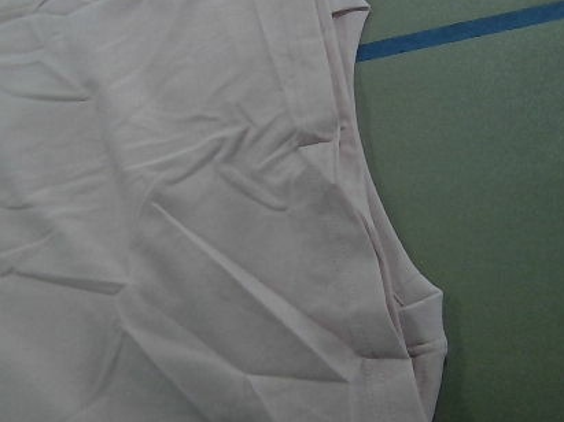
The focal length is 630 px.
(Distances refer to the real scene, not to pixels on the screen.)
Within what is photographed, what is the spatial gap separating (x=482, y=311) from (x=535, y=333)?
0.070 feet

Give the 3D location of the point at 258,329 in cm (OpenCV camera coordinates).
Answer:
(-1.1, 5.3, 29.0)

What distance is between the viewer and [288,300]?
0.954ft

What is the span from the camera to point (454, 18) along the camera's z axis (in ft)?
1.033

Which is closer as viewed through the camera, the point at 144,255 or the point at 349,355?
the point at 349,355

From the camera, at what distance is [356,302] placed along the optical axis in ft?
0.923

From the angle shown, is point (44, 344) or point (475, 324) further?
point (44, 344)

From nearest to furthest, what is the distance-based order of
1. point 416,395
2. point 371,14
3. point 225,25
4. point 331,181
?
point 416,395
point 331,181
point 371,14
point 225,25

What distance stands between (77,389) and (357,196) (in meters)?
0.162

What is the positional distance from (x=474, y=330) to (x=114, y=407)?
6.48 inches

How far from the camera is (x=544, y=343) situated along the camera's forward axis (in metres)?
0.261

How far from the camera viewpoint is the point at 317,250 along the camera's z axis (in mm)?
294

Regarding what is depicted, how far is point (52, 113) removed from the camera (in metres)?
0.362

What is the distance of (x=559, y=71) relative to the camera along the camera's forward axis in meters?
0.292

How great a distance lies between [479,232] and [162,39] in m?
0.205

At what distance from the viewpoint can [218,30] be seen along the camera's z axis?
350 millimetres

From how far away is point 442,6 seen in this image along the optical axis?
319 millimetres

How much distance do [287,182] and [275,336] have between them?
0.241 feet

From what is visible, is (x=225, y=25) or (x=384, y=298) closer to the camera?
(x=384, y=298)

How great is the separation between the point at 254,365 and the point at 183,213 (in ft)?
0.276

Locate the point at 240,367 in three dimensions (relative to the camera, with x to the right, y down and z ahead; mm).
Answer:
(-18, 70, 286)

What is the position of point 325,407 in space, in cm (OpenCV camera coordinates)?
(1.8, 8.2, 27.2)

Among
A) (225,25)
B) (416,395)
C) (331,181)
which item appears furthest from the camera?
(225,25)
